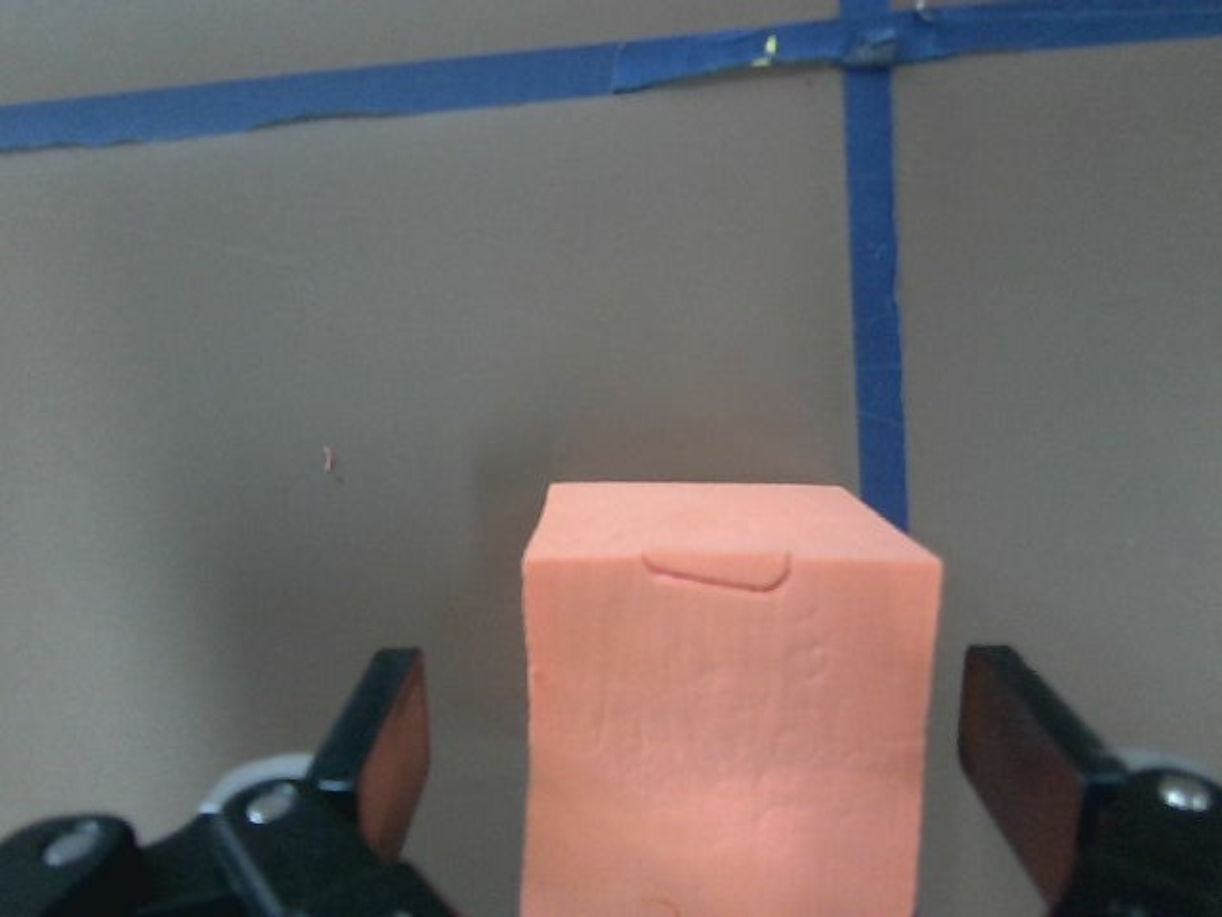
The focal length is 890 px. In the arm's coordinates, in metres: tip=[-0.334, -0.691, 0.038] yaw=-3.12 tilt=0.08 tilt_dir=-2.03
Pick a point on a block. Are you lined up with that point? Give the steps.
Block: pixel (732, 635)
Spot straight below the gripper: (691, 672)
Gap right in the image ≈ 0.004 m
Gap up in the image ≈ 0.016 m
Image right, in the arm's axes = (cos(yaw), sin(yaw)) = (cos(-3.12), sin(-3.12)) = (-1.000, -0.022)
Image up, in the arm's axes = (-sin(yaw), cos(yaw)) = (0.022, -1.000)
Move = gap right × image right + gap up × image up = 0.004 × (-1.000, -0.022) + 0.016 × (0.022, -1.000) = (-0.004, -0.016) m
New position = tip + move = (-0.334, -0.691) + (-0.004, -0.016) = (-0.338, -0.707) m
Distance to move = √((-0.004)² + (-0.016)²) = 0.016 m
Lined up (within 0.02 m)? 0.016 < 0.02, so yes
